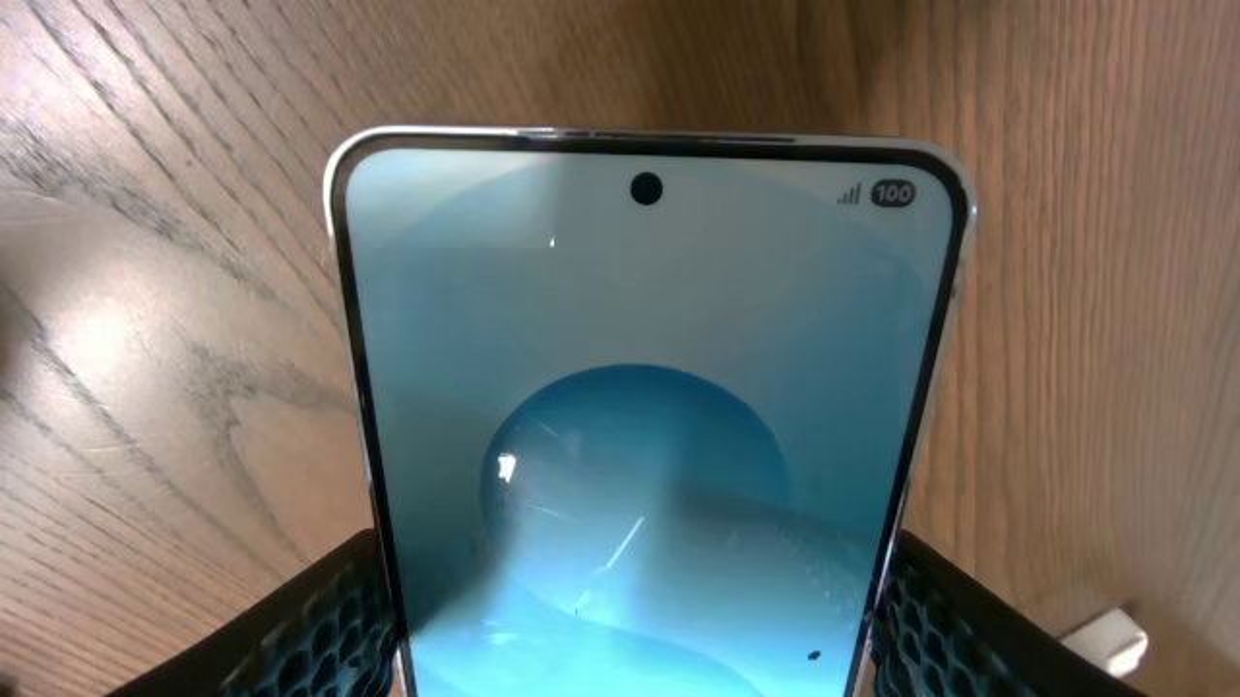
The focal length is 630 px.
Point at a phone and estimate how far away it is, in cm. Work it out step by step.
Pixel: (648, 303)
Edge pixels: (361, 412), (923, 412)
Span in pixels = 923 − 361 = 562 px
True span ≈ 6.9 cm
Distance = focal length × true span / span in pixels = 630 × 6.9 / 562 = 7.7 cm
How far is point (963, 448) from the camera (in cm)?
34.5
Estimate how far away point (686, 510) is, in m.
0.082
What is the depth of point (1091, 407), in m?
0.362
